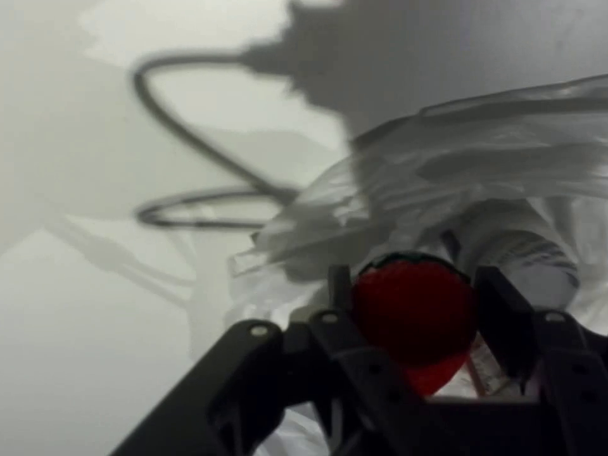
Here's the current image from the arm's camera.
Prompt: Please estimate how far pixel (554, 85) lies from the plastic bag at (607, 136). Report lengths in cm. Just the number.
Response: 3.7

Prompt: Who is nearer to the camera, pixel (30, 263) or the plastic bag at (607, 136)?
Response: plastic bag at (607, 136)

Prompt: How far from the camera would you say pixel (327, 435) is? Report lengths in cm. Just the number.
Response: 11.2

Prompt: In this image, is pixel (540, 403) over 6 cm away from the camera?
Response: Yes

Prompt: Which of pixel (398, 287) and pixel (379, 414) is at the front, depth-wise?
Response: pixel (379, 414)

Prompt: How far does the camera sit from pixel (467, 23)? Report lengths in cm. Just the number.
Response: 21.2

